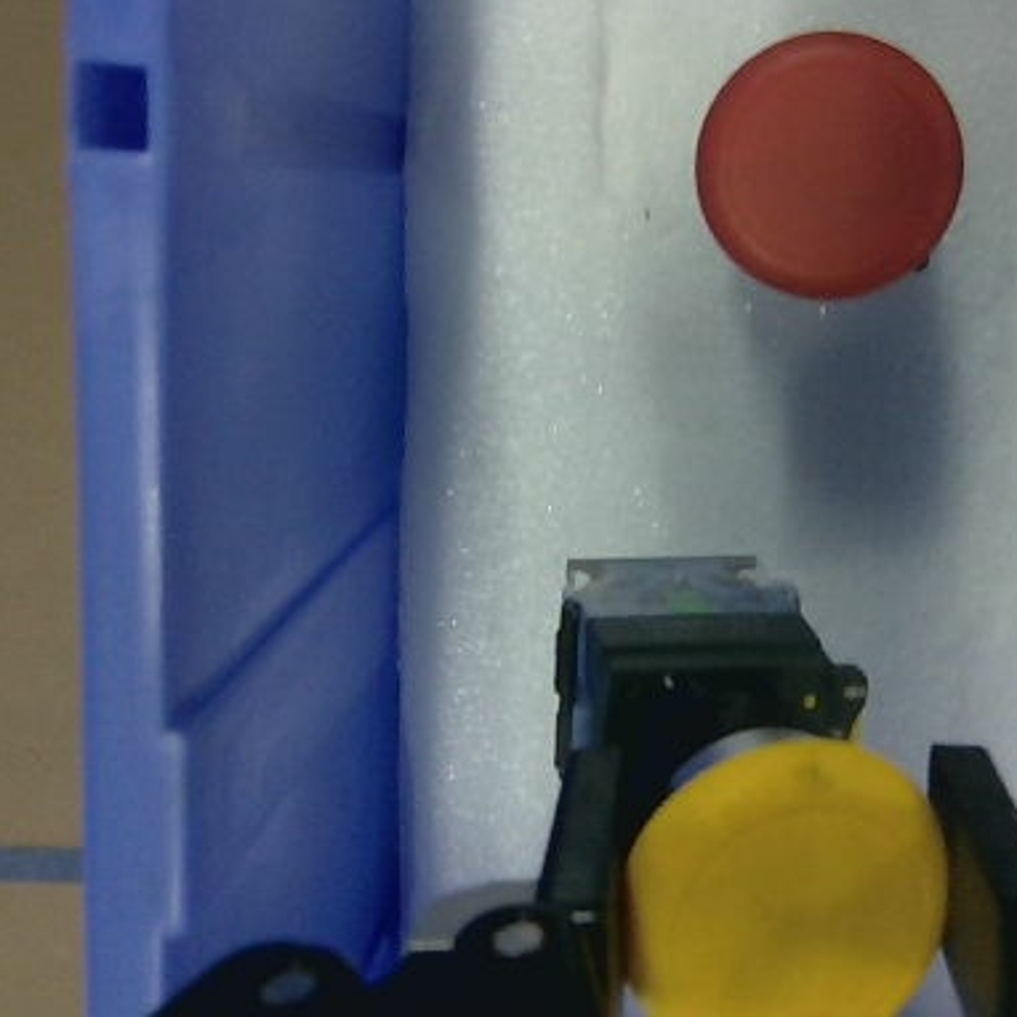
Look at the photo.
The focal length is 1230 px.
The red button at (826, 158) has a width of 4.0 cm.
